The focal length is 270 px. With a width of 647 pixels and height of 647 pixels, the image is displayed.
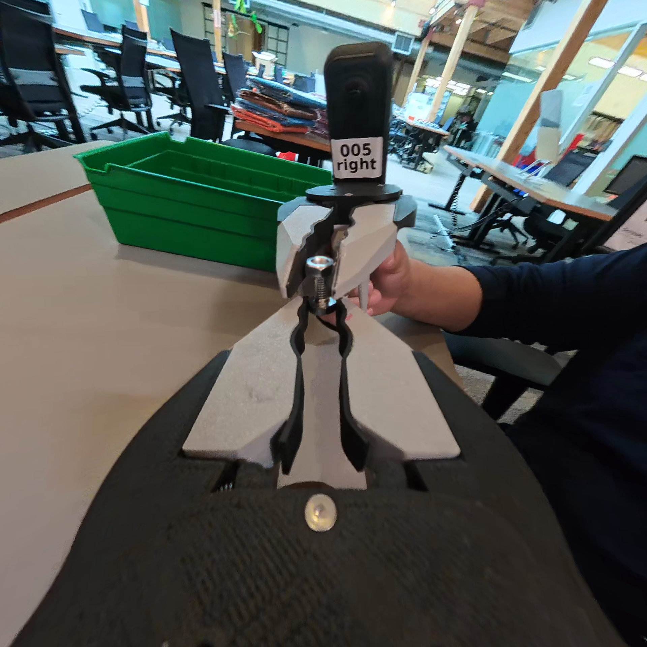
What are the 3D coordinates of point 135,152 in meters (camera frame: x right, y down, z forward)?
(-0.262, -0.239, 0.378)

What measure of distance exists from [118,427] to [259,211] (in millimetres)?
250

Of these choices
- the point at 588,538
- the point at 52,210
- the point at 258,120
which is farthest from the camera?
the point at 258,120

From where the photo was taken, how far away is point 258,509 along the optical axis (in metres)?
0.050

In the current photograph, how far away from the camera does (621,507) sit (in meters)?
0.228

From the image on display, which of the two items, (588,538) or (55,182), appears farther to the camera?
(55,182)

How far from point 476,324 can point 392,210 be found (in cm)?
26.9

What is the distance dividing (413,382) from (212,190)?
31.2 centimetres

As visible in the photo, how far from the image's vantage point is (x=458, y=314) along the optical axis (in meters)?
0.354

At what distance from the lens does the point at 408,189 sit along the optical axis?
4303mm

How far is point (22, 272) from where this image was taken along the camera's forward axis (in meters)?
0.287

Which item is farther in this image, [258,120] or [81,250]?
[258,120]

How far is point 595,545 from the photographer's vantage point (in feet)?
0.737

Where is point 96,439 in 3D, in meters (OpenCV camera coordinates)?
(-0.156, 0.080, 0.186)

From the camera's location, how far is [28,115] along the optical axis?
1924 mm

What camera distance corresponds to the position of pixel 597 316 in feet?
1.033

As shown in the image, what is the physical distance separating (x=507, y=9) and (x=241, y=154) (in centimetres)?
785.0
